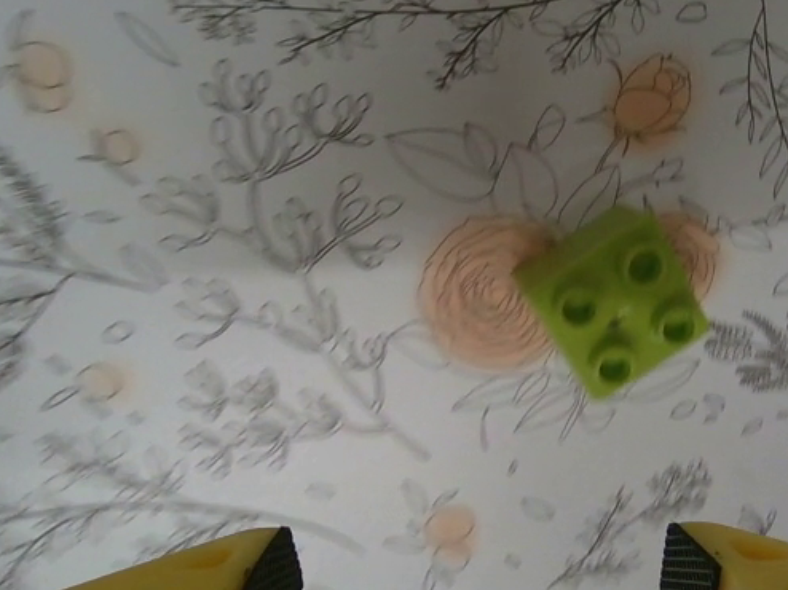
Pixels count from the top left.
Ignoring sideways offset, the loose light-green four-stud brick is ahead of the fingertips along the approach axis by 5.2 cm.
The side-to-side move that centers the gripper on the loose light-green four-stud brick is 2.9 cm right.
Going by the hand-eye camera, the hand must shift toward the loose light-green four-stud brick up.
